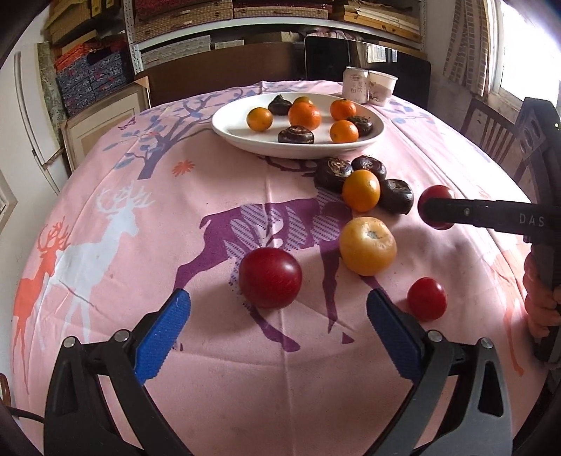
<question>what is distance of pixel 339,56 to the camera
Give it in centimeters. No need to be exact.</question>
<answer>184</answer>
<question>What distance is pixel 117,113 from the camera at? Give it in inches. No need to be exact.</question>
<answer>31</answer>
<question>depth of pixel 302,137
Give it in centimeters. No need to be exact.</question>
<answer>23</answer>
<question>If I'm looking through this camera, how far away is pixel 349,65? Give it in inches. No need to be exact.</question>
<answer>75</answer>
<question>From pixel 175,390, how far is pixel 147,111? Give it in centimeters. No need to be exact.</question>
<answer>65</answer>
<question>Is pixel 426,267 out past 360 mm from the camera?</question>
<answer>No.</answer>
